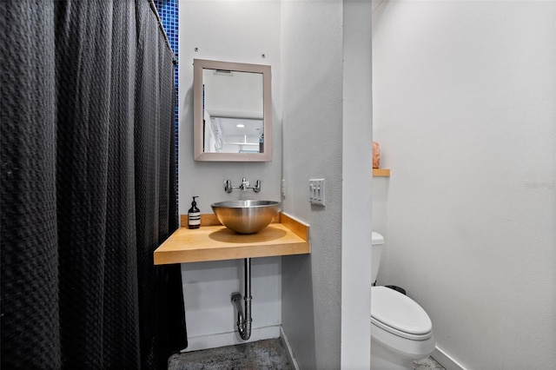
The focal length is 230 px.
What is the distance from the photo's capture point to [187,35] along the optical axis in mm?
1618

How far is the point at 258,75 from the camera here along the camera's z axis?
166 centimetres

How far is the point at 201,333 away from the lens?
161 cm

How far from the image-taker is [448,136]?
1.47m

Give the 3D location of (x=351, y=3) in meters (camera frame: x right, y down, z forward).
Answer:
(0.26, -0.65, 0.81)

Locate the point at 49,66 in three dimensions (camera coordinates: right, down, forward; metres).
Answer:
(-0.48, -0.25, 0.48)

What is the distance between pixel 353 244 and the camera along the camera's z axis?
830mm

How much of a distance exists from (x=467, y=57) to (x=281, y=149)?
1267 millimetres

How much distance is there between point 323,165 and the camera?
3.23 feet

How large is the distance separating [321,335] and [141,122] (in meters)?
1.26

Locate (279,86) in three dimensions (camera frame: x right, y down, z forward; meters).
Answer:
(0.01, -0.76, 1.74)

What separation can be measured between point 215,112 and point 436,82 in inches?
60.3

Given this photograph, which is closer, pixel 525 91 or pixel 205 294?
pixel 525 91

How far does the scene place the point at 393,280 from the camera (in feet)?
6.26

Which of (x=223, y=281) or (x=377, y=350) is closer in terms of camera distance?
(x=377, y=350)

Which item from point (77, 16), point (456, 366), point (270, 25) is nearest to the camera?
point (77, 16)

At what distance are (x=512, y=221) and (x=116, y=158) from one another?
1.79 metres

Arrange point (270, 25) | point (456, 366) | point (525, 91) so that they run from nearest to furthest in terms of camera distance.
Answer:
point (525, 91) < point (456, 366) < point (270, 25)

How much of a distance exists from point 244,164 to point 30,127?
1.29m

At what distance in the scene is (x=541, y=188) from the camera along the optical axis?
103 cm

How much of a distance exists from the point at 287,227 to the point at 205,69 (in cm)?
123

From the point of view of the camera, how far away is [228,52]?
5.49ft
